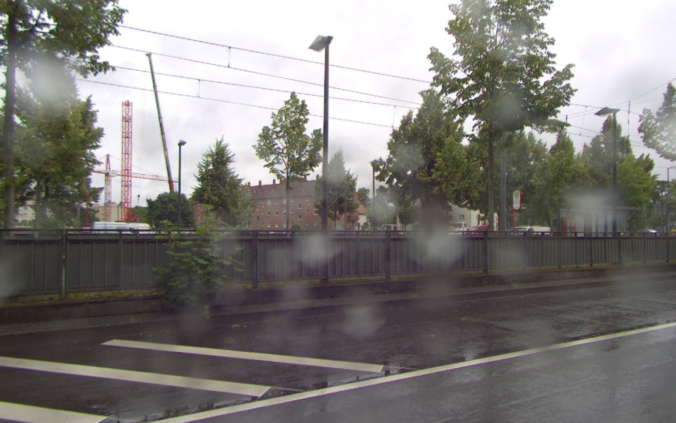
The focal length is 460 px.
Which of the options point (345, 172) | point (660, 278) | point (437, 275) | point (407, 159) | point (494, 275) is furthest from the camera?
point (407, 159)

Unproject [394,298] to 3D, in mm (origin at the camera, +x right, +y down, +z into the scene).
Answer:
(1045, 1553, 8643)

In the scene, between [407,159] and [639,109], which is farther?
[407,159]

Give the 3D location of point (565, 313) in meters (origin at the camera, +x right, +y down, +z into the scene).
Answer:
(6.08, 2.62, 12.59)

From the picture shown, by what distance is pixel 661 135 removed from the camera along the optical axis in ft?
56.8

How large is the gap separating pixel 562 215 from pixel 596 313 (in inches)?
859

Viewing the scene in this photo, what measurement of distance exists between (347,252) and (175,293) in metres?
3.30

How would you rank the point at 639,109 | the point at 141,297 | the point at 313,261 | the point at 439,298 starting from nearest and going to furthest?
the point at 141,297 < the point at 313,261 < the point at 439,298 < the point at 639,109

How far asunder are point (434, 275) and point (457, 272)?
0.71 meters

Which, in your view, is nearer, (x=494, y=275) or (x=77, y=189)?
(x=494, y=275)

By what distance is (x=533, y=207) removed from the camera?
181 ft

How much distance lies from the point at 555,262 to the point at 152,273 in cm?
1010

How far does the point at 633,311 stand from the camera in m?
14.2

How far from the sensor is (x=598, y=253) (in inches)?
528

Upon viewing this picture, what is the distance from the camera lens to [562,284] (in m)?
11.2

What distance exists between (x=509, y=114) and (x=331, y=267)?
22.0ft

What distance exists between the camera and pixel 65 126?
1555 cm

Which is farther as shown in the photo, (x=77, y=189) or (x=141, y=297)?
(x=77, y=189)

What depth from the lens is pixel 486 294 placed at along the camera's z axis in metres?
9.76

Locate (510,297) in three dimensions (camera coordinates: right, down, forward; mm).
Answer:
(3696, 1778, 10064)

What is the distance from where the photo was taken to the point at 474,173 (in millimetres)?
42397

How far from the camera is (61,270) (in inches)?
243

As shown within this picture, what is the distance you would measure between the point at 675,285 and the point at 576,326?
5534 mm
